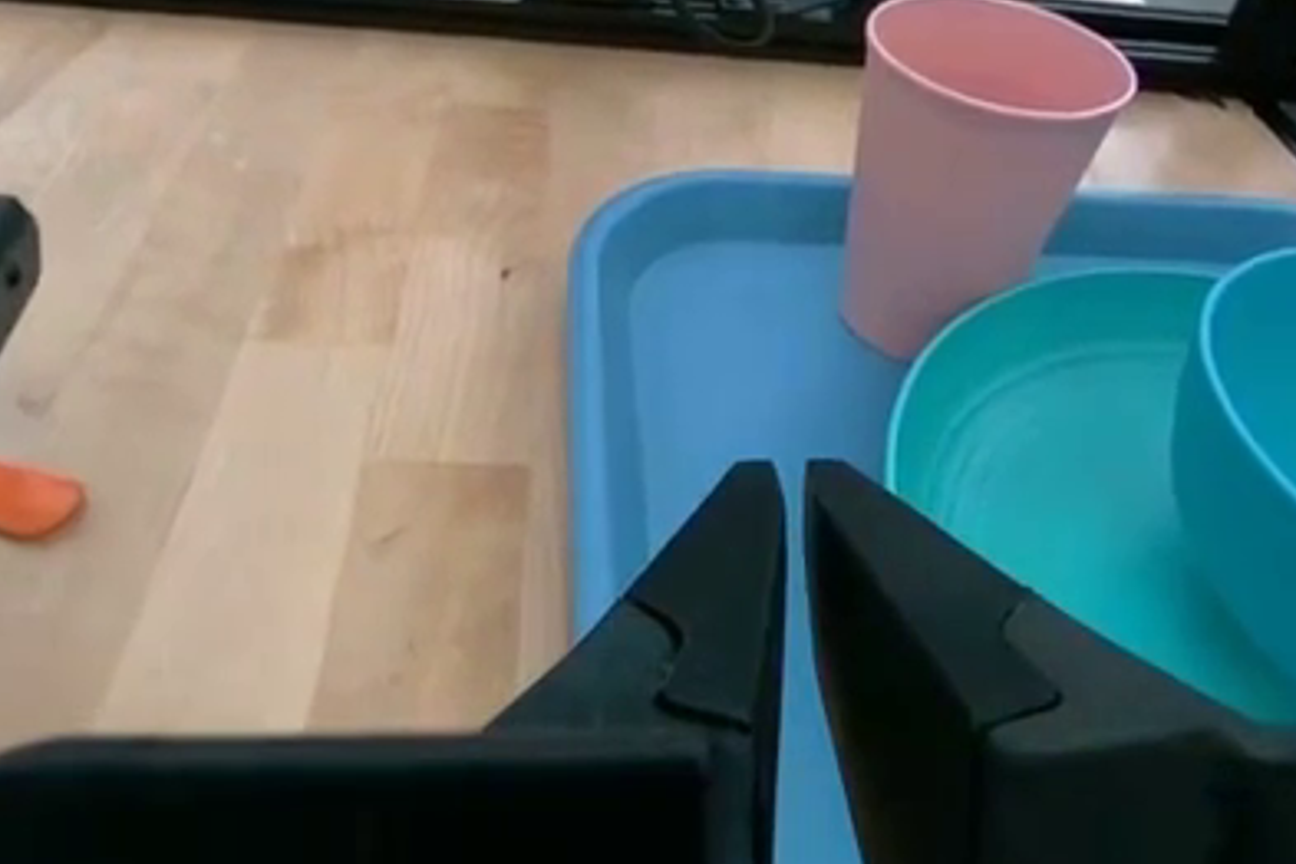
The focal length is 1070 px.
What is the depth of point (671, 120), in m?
0.491
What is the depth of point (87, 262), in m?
0.366
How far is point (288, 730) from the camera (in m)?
0.246
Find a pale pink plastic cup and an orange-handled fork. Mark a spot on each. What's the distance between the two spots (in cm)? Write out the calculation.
Pale pink plastic cup: pixel (971, 130), depth ≈ 30.8 cm
Orange-handled fork: pixel (18, 499), depth ≈ 28.3 cm
Offset across the image ≈ 28.0 cm
Depth offset = 30.8 - 28.3 = 2.5 cm
Straight-line distance = √(offset across the image² + depth offset²) = √(28.0² + 2.5²) = 28.1 cm
